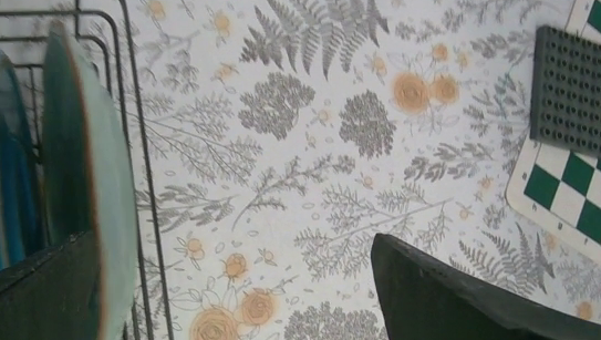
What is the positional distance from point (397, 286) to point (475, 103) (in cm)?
41.9

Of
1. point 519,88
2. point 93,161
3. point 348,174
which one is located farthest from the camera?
point 519,88

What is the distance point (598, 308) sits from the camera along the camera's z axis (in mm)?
533

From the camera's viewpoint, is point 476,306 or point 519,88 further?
point 519,88

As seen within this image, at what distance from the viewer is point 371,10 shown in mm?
475

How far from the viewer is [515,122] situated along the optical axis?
52.5 centimetres

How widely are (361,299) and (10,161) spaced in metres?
0.318

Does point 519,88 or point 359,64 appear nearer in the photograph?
point 359,64

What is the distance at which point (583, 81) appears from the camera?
54.9 cm

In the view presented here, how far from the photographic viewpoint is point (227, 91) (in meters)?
0.407

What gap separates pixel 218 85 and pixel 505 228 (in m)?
0.317

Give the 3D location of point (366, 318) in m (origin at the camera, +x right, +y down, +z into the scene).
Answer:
(0.057, 0.131, 0.428)

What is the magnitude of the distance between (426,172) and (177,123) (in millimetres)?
241

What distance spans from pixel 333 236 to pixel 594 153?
31.6cm

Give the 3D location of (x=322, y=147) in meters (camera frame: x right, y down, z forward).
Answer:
(0.018, -0.020, 0.435)

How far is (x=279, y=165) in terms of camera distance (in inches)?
16.37

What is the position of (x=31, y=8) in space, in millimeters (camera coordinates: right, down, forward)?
(-212, -128, 352)

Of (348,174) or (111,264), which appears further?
(348,174)

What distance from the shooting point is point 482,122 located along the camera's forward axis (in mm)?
508

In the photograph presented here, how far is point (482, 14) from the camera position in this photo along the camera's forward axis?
52.8 centimetres

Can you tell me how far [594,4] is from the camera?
0.592 metres

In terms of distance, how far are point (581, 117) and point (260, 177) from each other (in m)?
0.361

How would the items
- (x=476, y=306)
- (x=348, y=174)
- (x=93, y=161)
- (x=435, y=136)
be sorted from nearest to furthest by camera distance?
(x=476, y=306) < (x=93, y=161) < (x=348, y=174) < (x=435, y=136)
